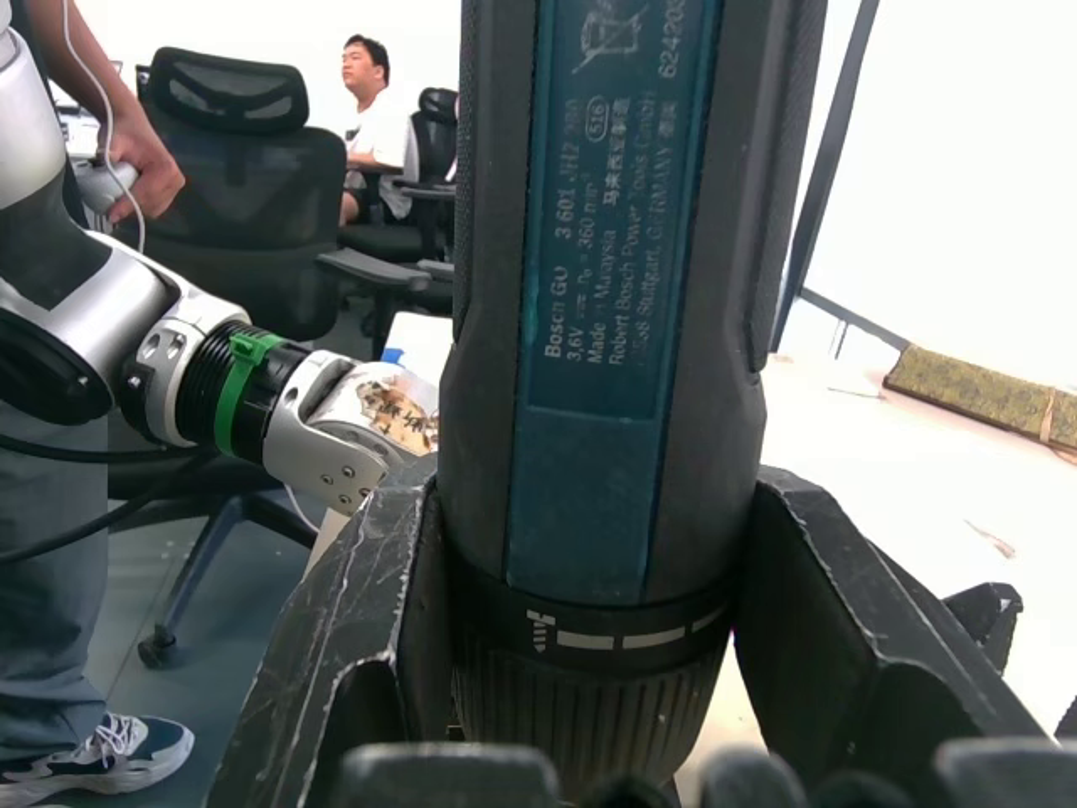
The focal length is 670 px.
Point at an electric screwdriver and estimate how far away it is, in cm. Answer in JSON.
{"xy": [633, 130], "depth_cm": 5.9}
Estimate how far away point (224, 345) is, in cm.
27.7
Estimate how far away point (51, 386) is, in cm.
26.2
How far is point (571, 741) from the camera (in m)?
0.078
